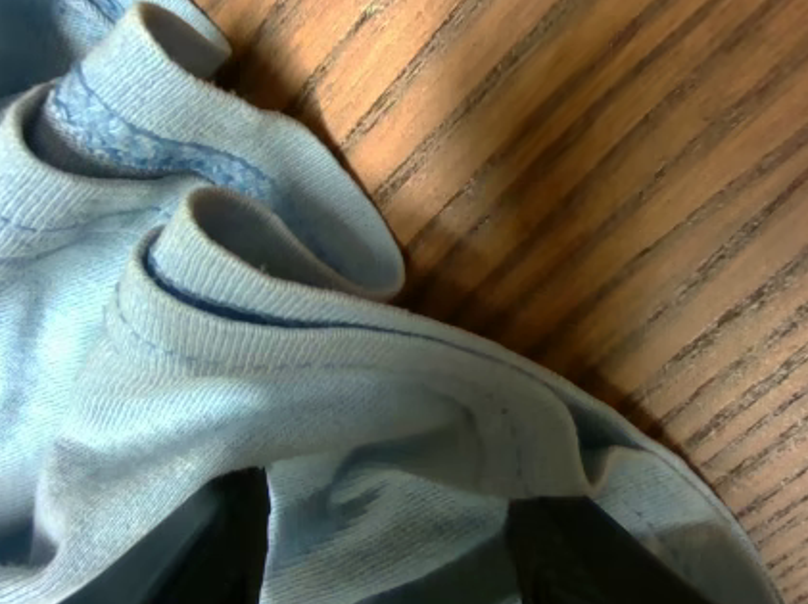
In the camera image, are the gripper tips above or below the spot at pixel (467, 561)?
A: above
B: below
A
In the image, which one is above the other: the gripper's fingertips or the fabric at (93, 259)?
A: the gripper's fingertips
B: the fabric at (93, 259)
B
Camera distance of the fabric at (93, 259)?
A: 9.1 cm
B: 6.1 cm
A
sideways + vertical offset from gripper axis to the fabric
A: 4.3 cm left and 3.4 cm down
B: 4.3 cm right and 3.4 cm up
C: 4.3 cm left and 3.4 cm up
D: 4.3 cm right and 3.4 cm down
C
